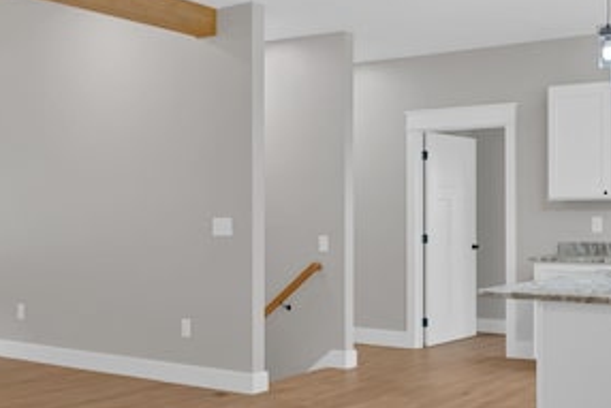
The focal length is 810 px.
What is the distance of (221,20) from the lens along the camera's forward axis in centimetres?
601

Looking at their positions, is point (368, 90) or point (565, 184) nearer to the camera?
point (565, 184)

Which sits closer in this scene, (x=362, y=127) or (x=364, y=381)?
(x=364, y=381)

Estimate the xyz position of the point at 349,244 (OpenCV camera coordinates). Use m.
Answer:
(0.37, 0.33, 6.64)

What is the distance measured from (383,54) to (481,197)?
2.20m

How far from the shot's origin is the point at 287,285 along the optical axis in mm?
7075

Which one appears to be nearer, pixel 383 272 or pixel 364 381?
pixel 364 381

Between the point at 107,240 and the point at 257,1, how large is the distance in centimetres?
229

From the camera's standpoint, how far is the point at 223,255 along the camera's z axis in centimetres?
592

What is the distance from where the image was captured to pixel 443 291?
301 inches

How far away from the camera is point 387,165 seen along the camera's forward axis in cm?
772

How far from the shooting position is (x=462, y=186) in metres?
7.94

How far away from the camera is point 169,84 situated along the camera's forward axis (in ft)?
20.7

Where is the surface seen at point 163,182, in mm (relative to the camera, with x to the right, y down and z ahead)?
(-1056, -158, 6327)

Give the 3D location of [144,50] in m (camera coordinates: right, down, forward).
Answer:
(-1.23, -1.19, 6.51)

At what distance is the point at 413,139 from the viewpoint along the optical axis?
7554 millimetres

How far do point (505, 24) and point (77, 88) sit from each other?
3.53 m

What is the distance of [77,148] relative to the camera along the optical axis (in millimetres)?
6950

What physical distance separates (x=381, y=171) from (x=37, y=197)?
3050 mm

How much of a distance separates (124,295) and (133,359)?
503 mm

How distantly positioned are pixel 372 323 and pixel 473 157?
198 cm
